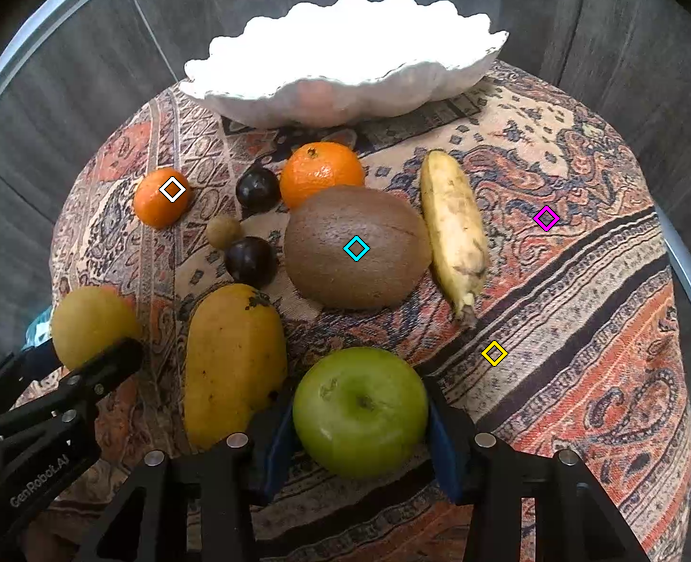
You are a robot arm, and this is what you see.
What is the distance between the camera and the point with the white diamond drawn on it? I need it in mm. 172 millimetres
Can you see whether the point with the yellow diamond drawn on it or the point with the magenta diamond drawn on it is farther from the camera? the point with the magenta diamond drawn on it
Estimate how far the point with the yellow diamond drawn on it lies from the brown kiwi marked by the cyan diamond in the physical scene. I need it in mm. 81 millimetres
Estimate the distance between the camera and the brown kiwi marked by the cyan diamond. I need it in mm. 109 millimetres
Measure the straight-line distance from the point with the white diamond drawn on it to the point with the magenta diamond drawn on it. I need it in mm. 245 millimetres
